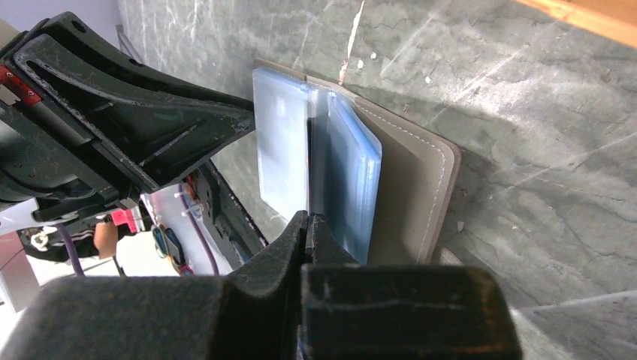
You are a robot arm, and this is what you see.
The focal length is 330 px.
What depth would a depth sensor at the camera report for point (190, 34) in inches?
11.7
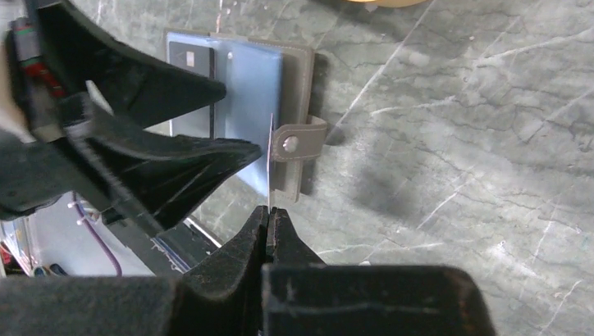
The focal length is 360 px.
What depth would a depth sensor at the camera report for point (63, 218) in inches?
23.8
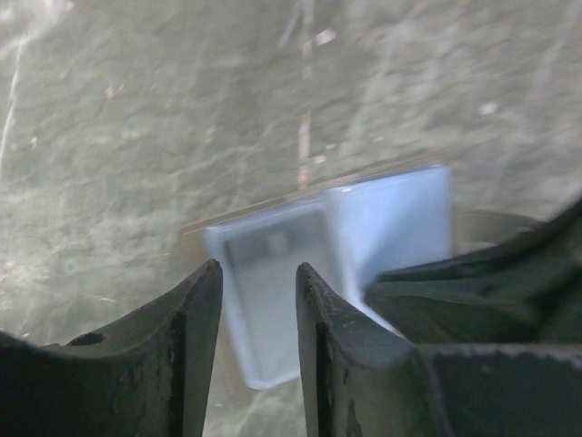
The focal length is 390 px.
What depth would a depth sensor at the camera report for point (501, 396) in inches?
1.3
